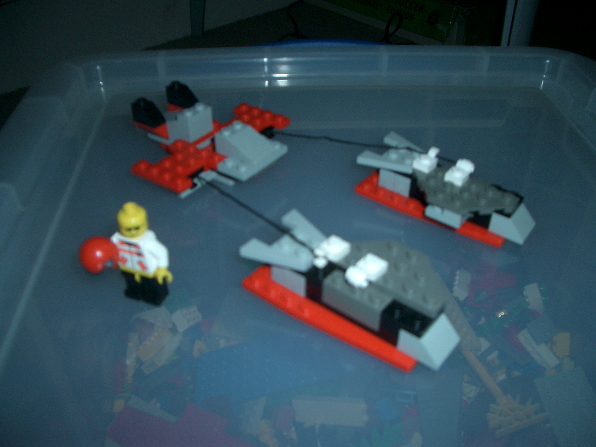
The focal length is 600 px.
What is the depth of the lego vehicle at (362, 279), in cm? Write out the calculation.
Opposite edges: (245, 242), (458, 344)
True size ~ 8.6 cm
Size in pixels = sqrt((458 - 245)**2 + (344 - 242)**2) = 236 px
Distance = focal length * true size / size in pixels = 600 * 8.6 / 236 = 21.9 cm
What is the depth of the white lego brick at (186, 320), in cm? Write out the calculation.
Opposite edges: (172, 321), (197, 307)
True size ~ 2.3 cm
Size in pixels = sqrt((197 - 172)**2 + (321 - 307)**2) = 29 px
Distance = focal length * true size / size in pixels = 600 * 2.3 / 29 = 47.6 cm
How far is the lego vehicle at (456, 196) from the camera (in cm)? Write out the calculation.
Opposite edges: (383, 139), (530, 233)
True size ~ 7.8 cm
Size in pixels = sqrt((530 - 383)**2 + (233 - 139)**2) = 174 px
Distance = focal length * true size / size in pixels = 600 * 7.8 / 174 = 26.9 cm
